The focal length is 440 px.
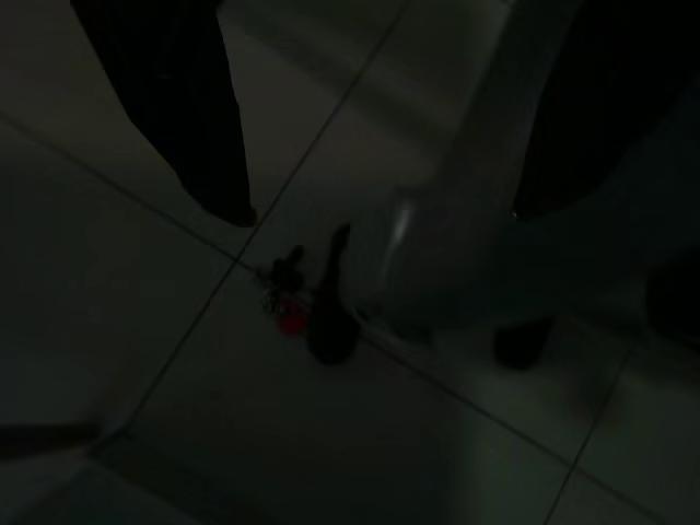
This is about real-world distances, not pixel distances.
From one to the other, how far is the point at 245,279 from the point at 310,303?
0.319ft

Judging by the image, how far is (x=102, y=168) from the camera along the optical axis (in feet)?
2.015

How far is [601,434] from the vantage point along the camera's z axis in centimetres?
62.3

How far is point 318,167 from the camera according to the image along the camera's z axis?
649 mm

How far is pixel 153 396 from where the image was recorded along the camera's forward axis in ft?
1.962

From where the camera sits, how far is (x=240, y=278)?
618 millimetres

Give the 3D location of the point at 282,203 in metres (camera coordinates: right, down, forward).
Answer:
(-0.098, -0.077, 0.640)

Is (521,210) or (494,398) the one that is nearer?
(521,210)

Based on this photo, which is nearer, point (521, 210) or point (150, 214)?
point (521, 210)

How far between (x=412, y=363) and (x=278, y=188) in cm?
31.6

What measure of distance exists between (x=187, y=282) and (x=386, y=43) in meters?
0.459

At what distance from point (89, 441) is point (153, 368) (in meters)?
0.128

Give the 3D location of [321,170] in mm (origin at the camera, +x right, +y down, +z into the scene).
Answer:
(-43, -128, 648)

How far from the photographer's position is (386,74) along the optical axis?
66.4cm

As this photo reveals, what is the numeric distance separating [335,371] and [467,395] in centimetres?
19.1

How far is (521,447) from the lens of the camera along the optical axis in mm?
603

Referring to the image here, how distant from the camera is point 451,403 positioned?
1.980 ft

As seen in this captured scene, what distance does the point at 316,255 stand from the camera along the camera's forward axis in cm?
61.4

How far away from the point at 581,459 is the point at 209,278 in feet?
1.890

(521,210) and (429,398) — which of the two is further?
(429,398)

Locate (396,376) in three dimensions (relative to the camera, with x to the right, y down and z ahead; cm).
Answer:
(6.3, 16.4, 60.8)
